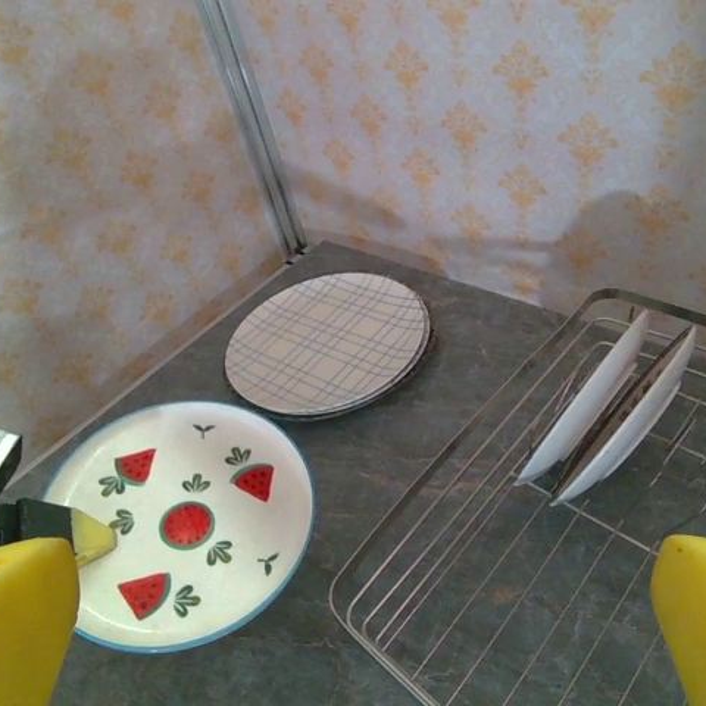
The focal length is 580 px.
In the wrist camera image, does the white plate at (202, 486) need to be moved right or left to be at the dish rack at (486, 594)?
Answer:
right
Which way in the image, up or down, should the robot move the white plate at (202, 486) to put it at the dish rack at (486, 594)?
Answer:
down
